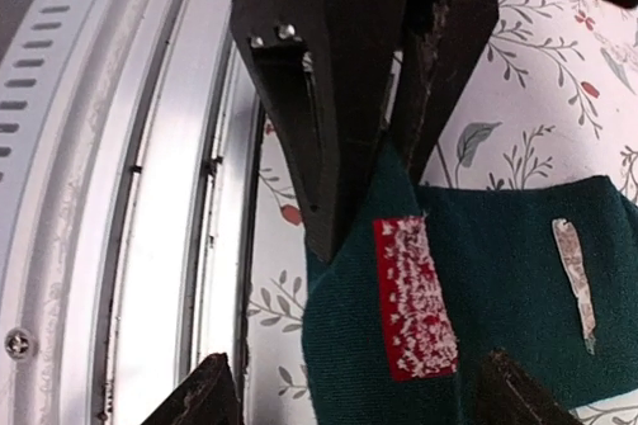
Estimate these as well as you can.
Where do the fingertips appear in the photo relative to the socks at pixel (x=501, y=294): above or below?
below
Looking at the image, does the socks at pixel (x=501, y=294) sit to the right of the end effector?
yes
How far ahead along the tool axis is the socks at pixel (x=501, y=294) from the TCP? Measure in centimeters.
~4.1 centimeters
